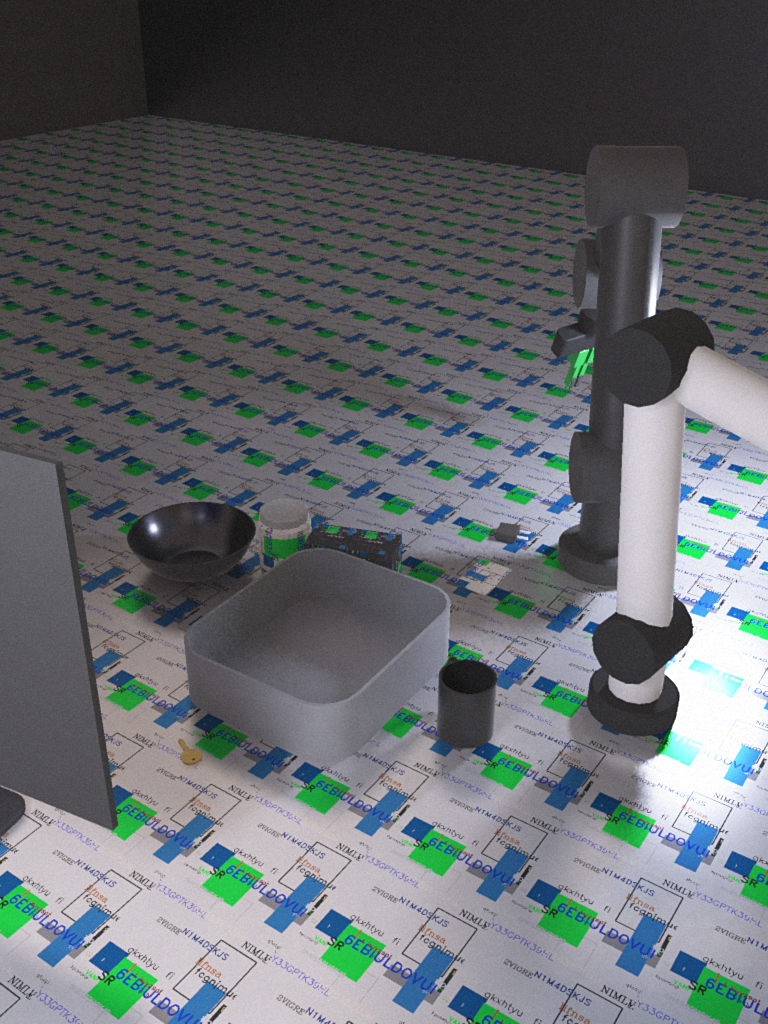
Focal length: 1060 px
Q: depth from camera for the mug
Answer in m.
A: 1.25
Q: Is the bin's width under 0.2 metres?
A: No.
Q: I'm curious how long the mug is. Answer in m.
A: 0.11
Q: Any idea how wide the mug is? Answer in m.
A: 0.07
